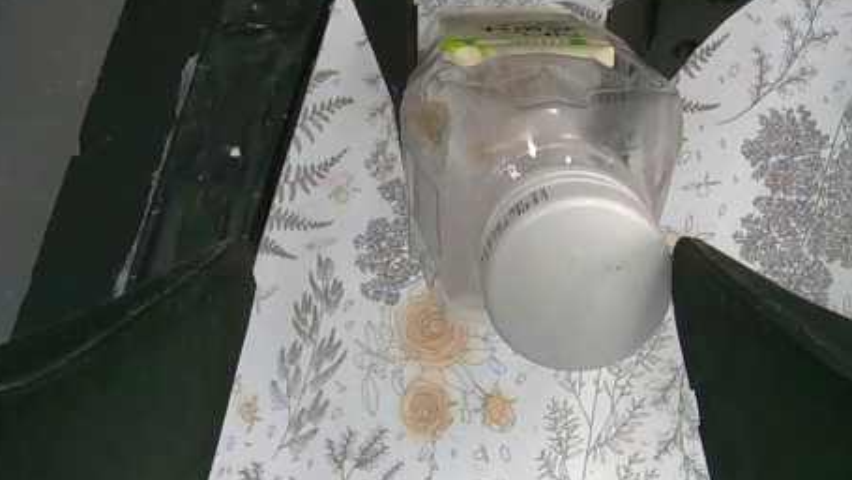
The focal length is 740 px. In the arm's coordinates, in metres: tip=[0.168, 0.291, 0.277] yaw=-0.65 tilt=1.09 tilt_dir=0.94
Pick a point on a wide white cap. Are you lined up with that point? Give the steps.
Wide white cap: at (575, 257)
Where the gripper would land if lowered straight down: (466, 269)
Error right in the image: about 0.023 m
Error up in the image: about 0.000 m
Image right, in the arm's axes = (cos(yaw), sin(yaw)) = (cos(-0.65), sin(-0.65)) = (0.796, -0.605)
Image up, in the arm's axes = (-sin(yaw), cos(yaw)) = (0.605, 0.796)
Move = error right * image right + error up * image up = 0.023 * (0.796, -0.605) + 0.000 * (0.605, 0.796) = (0.018, -0.014) m
Goal = tip + move = (0.168, 0.291) + (0.018, -0.014) = (0.186, 0.277) m
Distance to move = sqrt(0.018^2 + (-0.014)^2) = 0.023 m
Lined up (within 0.02 m)? 0.023 >= 0.02, so no
